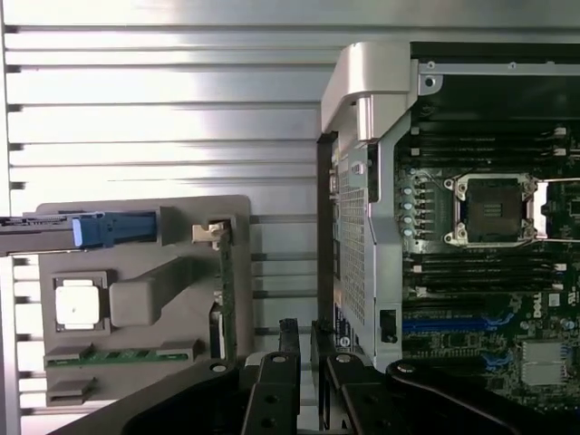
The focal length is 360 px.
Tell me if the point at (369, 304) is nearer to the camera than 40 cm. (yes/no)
Yes.
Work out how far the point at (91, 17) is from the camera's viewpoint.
It's about 36.6 cm away.
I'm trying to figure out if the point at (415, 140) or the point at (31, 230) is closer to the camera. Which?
Pretty sure it's the point at (31, 230).
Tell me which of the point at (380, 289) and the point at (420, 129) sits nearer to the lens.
The point at (380, 289) is the nearer one.
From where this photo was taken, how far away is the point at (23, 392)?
Around 37.5 cm.
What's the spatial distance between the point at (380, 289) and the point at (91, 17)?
Close to 39.3 cm.
